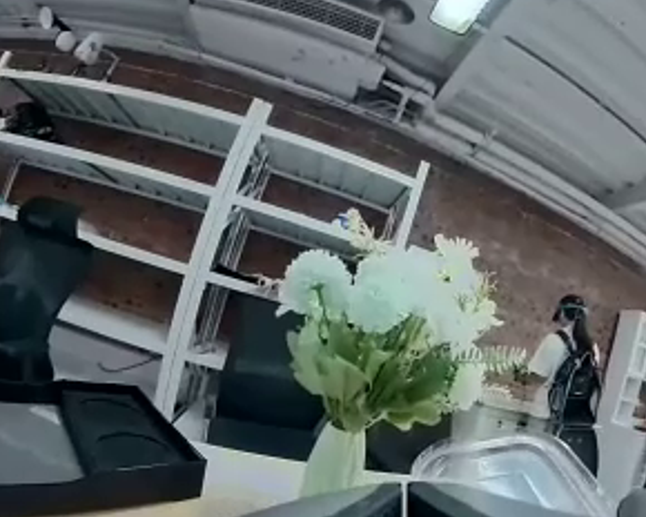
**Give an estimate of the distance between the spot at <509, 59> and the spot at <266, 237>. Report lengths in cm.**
It comes to 204.1 centimetres.

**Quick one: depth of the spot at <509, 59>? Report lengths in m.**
The depth is 1.897 metres.

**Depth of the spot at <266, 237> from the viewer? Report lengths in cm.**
It's 245.3 centimetres away.

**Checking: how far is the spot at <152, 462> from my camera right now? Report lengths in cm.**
Somewhere near 30.5 centimetres.

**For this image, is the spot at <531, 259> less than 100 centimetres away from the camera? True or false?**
false

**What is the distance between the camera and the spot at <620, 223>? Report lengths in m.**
That's 2.231 metres.

